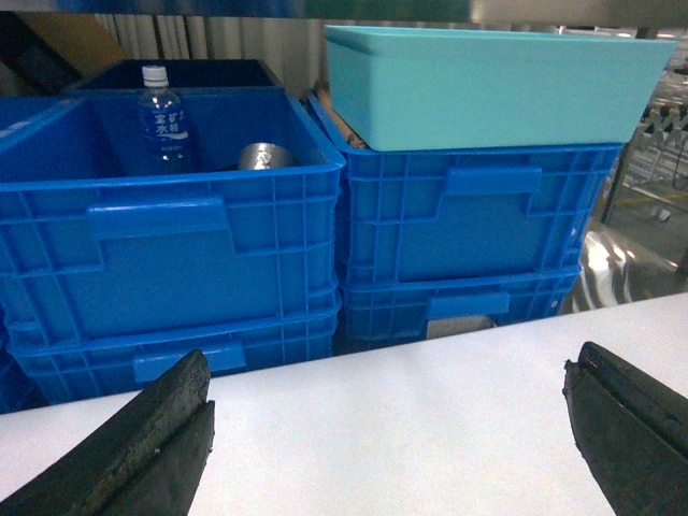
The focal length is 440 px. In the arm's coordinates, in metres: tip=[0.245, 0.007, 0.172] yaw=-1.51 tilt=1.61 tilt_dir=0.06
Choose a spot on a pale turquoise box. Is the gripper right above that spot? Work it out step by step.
Pale turquoise box: pixel (493, 81)
Spot straight below the gripper: below the picture
Gap right in the picture ≈ 0.123 m
Gap up in the picture ≈ 0.361 m
Picture right, in the arm's axes = (cos(yaw), sin(yaw)) = (cos(-1.51), sin(-1.51)) = (0.061, -0.998)
Picture up, in the arm's axes = (-sin(yaw), cos(yaw)) = (0.998, 0.061)
Move = gap right × picture right + gap up × picture up = 0.123 × (0.061, -0.998) + 0.361 × (0.998, 0.061) = (0.368, -0.101) m
Goal = tip + move = (0.245, 0.007) + (0.368, -0.101) = (0.613, -0.094) m
Length of the move = √(0.368² + (-0.101)²) = 0.382 m
Lined up (within 0.02 m)? 0.382 ≥ 0.02, so no
